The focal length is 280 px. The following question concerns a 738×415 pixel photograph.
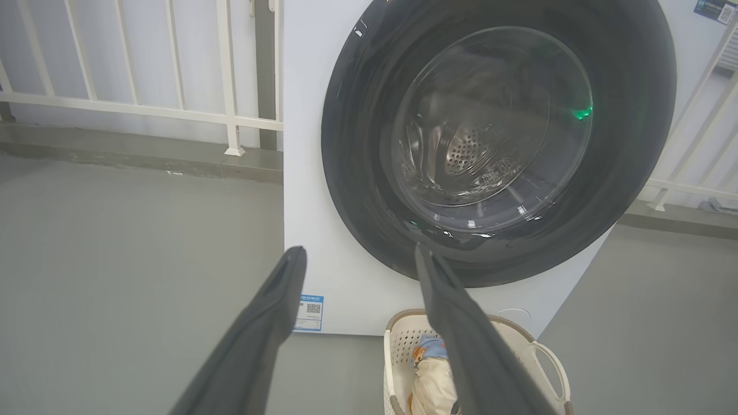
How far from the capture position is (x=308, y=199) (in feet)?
1.488

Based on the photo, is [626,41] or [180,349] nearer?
[626,41]

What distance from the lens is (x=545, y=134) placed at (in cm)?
44.7

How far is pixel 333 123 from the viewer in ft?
1.215

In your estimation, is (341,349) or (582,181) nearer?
(582,181)

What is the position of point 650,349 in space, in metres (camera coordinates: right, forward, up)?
(0.776, 0.745, -0.348)

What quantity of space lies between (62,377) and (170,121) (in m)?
1.179

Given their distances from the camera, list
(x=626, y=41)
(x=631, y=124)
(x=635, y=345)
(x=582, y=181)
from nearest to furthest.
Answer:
(x=626, y=41) → (x=631, y=124) → (x=582, y=181) → (x=635, y=345)

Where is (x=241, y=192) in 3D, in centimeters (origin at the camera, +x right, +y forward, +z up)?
(-54.0, 118.1, 12.7)

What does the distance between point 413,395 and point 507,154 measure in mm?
470

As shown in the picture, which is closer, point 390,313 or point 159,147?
point 390,313

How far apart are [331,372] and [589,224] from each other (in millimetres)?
546

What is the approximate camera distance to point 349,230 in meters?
0.453

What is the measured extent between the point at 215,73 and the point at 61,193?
2.402ft

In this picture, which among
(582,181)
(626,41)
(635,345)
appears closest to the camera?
(626,41)

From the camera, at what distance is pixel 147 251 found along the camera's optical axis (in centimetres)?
79.4

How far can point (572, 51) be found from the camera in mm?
352

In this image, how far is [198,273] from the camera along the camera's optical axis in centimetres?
75.2

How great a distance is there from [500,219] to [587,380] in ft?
1.554

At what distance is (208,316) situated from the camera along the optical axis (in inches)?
25.29

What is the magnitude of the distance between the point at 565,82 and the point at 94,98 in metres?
1.635

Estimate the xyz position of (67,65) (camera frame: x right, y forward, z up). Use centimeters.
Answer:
(-121.5, 105.0, 63.8)

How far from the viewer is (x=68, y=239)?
784 mm
